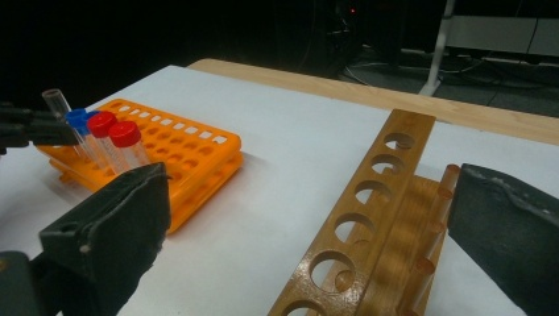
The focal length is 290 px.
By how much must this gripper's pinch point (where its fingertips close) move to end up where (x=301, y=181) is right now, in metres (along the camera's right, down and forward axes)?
(0.016, 0.019, 0.204)

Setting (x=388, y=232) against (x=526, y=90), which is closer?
(x=388, y=232)

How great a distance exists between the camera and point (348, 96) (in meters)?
0.48

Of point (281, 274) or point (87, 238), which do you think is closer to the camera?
point (87, 238)

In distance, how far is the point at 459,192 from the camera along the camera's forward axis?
3.07 inches

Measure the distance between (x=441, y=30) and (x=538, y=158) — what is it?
137.8cm

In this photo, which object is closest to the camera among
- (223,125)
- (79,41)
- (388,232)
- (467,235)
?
(467,235)

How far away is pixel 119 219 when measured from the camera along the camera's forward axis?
0.206 ft

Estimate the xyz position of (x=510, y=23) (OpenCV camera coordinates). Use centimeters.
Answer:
(103.2, -60.0, 126.7)

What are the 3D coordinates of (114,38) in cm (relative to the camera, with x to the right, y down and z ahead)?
(-64.2, -46.3, 110.7)

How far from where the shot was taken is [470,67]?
66.86 inches

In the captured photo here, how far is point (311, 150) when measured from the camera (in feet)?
1.16

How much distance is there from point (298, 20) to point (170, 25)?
629 millimetres

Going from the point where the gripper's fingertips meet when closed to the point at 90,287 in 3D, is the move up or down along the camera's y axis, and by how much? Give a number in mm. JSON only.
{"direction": "down", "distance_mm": 19}

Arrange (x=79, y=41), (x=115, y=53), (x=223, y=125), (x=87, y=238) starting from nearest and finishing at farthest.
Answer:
(x=87, y=238)
(x=223, y=125)
(x=79, y=41)
(x=115, y=53)

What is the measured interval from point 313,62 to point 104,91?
41.53 inches

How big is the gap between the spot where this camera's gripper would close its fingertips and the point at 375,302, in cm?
13.9

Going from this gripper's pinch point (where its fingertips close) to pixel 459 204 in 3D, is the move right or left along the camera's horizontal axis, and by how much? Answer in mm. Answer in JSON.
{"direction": "right", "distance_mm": 41}

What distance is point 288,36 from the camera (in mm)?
1532

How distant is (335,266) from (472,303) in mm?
98

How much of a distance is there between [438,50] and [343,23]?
24.53 inches

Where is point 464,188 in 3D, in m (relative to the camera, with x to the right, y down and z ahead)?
(0.050, 0.008, 0.076)

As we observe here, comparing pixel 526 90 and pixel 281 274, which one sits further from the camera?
pixel 526 90

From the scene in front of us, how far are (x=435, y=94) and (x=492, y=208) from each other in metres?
1.74

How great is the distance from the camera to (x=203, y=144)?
308mm

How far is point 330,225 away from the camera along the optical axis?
16.5 cm

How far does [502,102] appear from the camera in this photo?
1448mm
